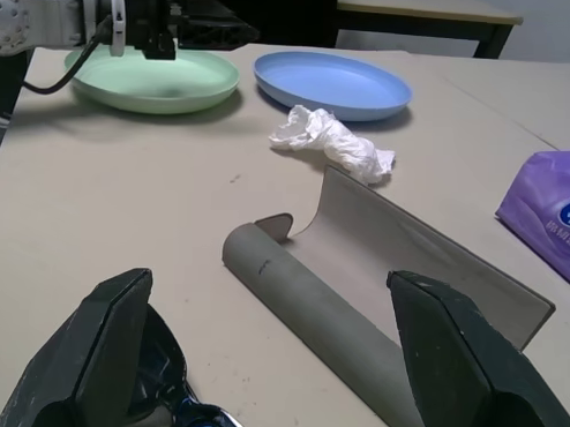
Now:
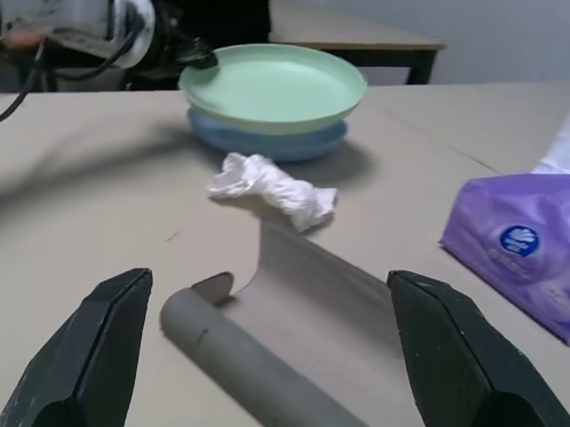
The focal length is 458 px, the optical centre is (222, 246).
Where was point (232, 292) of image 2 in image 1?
[291, 234]
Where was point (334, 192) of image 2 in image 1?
[392, 154]
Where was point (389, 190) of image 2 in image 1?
[449, 159]
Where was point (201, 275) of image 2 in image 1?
[263, 213]
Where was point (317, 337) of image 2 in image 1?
[369, 284]
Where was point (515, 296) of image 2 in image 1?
[568, 270]
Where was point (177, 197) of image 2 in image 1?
[239, 144]
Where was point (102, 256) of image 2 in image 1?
[168, 190]
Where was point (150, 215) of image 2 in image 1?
[214, 157]
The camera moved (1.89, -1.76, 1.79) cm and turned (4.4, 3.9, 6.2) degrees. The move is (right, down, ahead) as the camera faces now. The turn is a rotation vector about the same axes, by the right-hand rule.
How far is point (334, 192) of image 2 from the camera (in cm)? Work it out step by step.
Match in image 1: (392, 154)
Lens distortion: small
With the camera's turn undone = (392, 154) rotated by (-4.4, -3.9, -6.2) degrees = (347, 176)
Parallax in y = 176 - 192 = -16 px
Pixels from centre = 176 - 246 = -70 px
Depth = (focal length * move down - pixels from centre * move ahead) / parallax = (458 * (-1.76) - (-70) * 1.79) / (-16) = (-806.08 - (-125.3)) / (-16) = -680.78 / (-16) = 42.5 cm
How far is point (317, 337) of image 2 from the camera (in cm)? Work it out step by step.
Match in image 1: (369, 284)
Lens distortion: small
With the camera's turn undone = (369, 284) rotated by (-4.4, -3.9, -6.2) degrees = (341, 304)
Parallax in y = 304 - 337 = -33 px
Pixels from centre = 304 - 246 = 58 px
Depth = (focal length * move down - pixels from centre * move ahead) / parallax = (458 * (-1.76) - 58 * 1.79) / (-33) = (-806.08 - 103.82) / (-33) = -909.9 / (-33) = 27.6 cm
